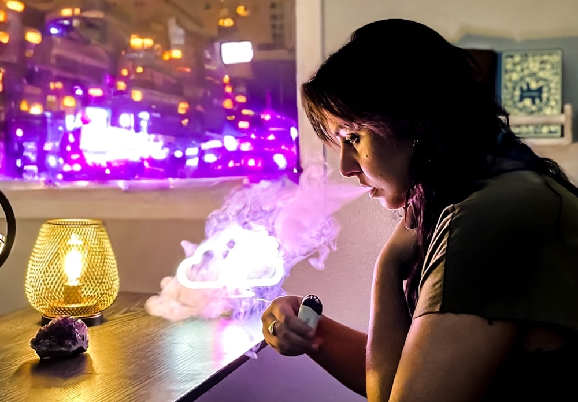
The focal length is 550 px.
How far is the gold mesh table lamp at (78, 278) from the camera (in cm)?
132.2
